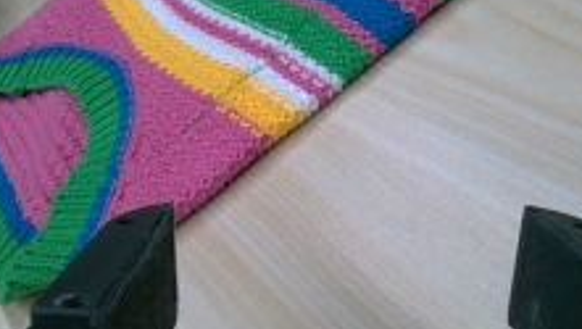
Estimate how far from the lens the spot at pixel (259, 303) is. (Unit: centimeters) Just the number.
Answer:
15.8
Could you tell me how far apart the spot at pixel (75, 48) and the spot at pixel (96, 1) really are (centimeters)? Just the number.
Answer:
3.2
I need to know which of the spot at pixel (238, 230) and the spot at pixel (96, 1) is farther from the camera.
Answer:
spot at pixel (96, 1)
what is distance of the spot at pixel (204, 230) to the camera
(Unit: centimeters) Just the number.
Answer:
18.0
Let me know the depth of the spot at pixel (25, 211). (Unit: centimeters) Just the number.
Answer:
20.1
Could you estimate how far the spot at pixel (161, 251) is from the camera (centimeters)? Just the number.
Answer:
8.8
